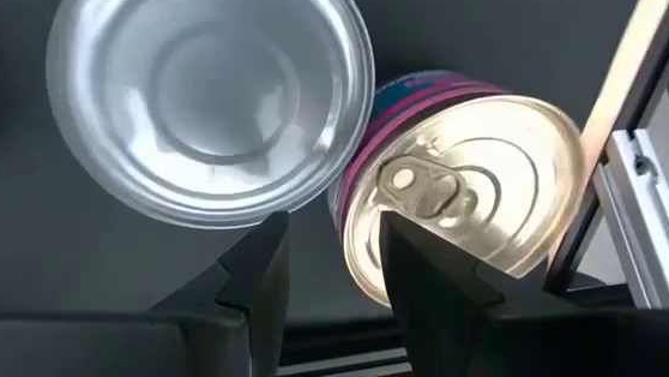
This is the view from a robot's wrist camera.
Operator: How far apart sideways are the gripper tips and the silver tin located at x=210, y=79, and in what direction, in centimeters? Reply in plain English.
Robot: 3.2 centimetres to the left, approximately.
Operator: how much further forward from the jaw tips to the silver tin located at x=210, y=79
I need it in centimeters. Reply in plain English.
Robot: Something like 0.6 centimetres.
Operator: Is the gold-lid tin located at x=462, y=202 less than 6.2 centimetres away from the gripper tips or not?
Robot: yes
Operator: Identify whether the end effector should move up or down in the wrist image to point at the silver tin located at x=210, y=79. Reply in plain English.
Robot: Should be up.
